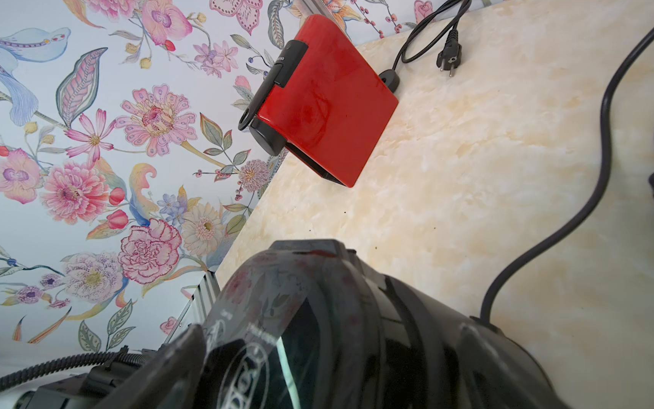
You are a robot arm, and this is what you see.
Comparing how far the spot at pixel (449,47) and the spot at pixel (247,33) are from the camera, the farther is the spot at pixel (247,33).
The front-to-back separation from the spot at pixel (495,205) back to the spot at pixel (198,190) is 41.1cm.
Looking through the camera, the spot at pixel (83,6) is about 48.7cm away.
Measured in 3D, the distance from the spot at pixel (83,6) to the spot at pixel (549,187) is 80.3cm.
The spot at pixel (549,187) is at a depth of 24.7cm.
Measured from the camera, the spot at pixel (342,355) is 7.1cm away.
